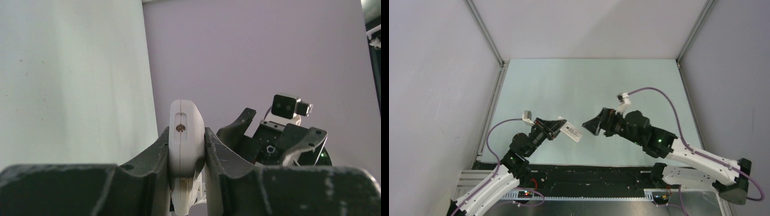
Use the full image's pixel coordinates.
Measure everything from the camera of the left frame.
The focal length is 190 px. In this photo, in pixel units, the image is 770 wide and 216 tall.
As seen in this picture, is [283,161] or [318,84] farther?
[318,84]

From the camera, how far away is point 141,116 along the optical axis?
66.1 centimetres

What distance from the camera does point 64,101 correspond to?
0.313m

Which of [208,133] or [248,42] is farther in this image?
[248,42]

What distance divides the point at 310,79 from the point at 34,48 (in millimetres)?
913

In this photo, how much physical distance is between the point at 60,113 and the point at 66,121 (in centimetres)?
1.7

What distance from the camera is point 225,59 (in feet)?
2.825

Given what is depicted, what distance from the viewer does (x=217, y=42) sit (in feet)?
2.849

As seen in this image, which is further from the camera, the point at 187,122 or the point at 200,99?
the point at 200,99

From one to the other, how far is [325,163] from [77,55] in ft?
1.624

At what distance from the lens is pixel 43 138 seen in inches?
10.45

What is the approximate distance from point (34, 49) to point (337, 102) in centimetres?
98.9

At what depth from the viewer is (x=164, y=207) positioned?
0.296 ft

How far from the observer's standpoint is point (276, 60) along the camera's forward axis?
2.745ft

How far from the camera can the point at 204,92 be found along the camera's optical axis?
2.826 feet

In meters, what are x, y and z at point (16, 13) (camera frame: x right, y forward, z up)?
(-0.231, 0.253, 0.124)

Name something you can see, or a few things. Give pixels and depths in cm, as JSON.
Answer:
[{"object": "slim white plastic remote control", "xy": [184, 119], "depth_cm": 11.1}]

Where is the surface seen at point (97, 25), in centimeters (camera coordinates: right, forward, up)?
(-22.3, 44.8, 19.2)
